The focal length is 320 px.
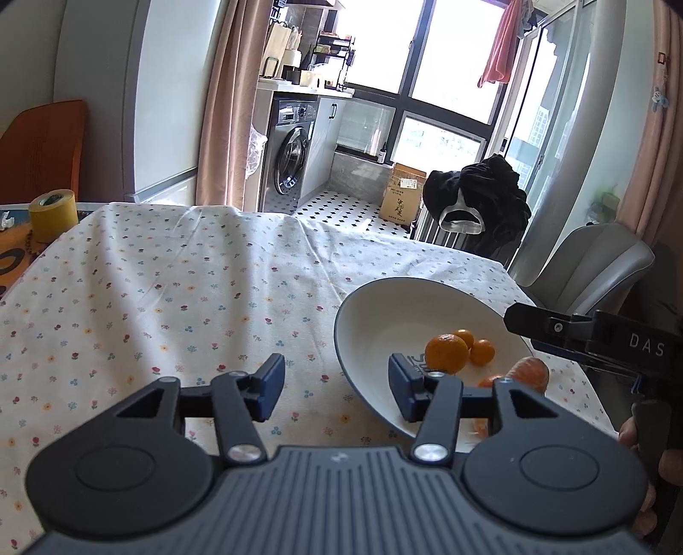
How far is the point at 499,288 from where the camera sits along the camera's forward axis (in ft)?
1.426

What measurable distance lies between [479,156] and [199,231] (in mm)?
2547

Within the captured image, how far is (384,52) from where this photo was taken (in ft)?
6.876

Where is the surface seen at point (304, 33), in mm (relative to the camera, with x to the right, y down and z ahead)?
(-277, -2071, 2003)

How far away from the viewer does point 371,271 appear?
39.4cm

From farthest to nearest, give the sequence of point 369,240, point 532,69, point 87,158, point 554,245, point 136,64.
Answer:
1. point 532,69
2. point 554,245
3. point 87,158
4. point 136,64
5. point 369,240

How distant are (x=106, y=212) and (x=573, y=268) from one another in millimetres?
1321

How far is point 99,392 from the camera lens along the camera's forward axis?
172mm

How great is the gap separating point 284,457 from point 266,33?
4.158ft

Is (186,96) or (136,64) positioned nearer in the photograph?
(136,64)

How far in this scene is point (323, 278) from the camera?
0.353 metres

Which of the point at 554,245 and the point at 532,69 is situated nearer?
the point at 554,245

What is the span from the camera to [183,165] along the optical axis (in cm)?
92.4

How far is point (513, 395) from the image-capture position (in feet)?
0.262

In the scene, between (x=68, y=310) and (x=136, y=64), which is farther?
(x=136, y=64)

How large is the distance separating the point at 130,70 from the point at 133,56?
0.125ft

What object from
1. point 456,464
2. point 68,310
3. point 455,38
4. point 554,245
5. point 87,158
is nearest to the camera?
point 456,464

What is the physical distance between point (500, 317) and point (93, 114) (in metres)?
1.078

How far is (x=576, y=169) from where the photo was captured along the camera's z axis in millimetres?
881

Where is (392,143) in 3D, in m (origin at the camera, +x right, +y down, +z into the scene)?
(0.461, -1.192, 2.465)

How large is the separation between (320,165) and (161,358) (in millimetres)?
2307

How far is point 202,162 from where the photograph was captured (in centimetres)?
99.0

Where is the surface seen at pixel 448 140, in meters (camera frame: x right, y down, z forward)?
(0.928, -1.212, 2.354)
